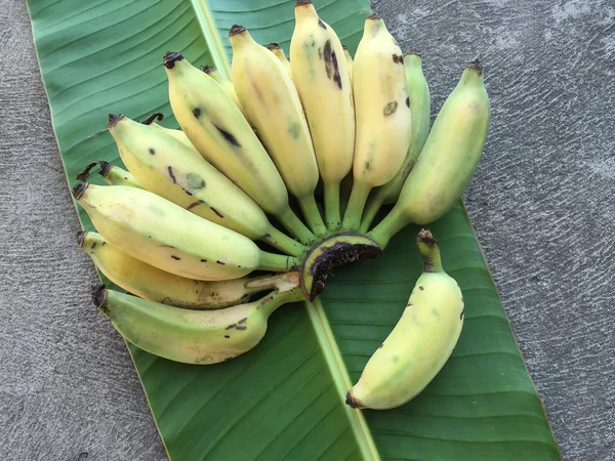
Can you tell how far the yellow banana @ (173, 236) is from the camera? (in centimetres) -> 44.7 cm
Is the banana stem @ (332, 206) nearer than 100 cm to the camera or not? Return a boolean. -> true
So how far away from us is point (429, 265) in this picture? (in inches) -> 19.2 in
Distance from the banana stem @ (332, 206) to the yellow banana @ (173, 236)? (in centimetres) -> 11.3 cm
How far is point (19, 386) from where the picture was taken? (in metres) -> 0.577 m
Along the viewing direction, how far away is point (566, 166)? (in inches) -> 23.2 in
